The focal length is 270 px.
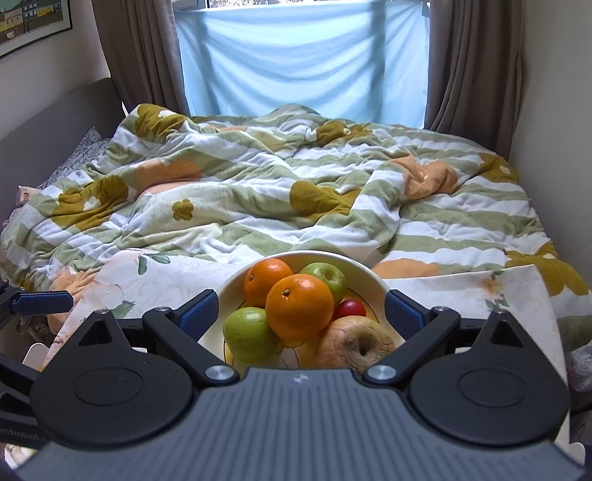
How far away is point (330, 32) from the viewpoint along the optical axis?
106.6cm

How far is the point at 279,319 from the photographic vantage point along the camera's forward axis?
0.21 m

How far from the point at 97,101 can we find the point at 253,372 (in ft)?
5.42

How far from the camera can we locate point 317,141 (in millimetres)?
996

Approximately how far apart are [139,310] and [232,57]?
1368 millimetres

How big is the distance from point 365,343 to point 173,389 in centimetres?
17.6

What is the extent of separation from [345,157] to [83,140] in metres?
1.25

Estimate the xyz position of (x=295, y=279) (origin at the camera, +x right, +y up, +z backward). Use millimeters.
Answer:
(-3, -42, -219)

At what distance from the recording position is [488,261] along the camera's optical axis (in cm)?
46.4

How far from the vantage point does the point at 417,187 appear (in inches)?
28.19

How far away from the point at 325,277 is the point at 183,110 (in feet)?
4.59

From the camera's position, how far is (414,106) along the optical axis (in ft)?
4.05

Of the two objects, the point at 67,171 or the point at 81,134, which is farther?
the point at 81,134

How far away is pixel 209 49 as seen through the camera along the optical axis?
47.18 inches

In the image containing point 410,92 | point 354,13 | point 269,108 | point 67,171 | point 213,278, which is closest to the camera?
point 213,278

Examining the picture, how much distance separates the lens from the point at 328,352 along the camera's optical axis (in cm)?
19.0

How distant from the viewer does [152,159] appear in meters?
0.81

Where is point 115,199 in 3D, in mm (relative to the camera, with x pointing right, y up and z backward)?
(-638, 98, -800)

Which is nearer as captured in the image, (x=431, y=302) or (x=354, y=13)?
(x=431, y=302)

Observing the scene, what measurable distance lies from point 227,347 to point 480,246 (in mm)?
562

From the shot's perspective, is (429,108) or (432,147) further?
(429,108)

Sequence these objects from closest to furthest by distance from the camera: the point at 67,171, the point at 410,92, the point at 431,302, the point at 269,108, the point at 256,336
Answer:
the point at 256,336
the point at 431,302
the point at 67,171
the point at 410,92
the point at 269,108

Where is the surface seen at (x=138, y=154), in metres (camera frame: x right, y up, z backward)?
(-0.613, 0.277, -0.899)
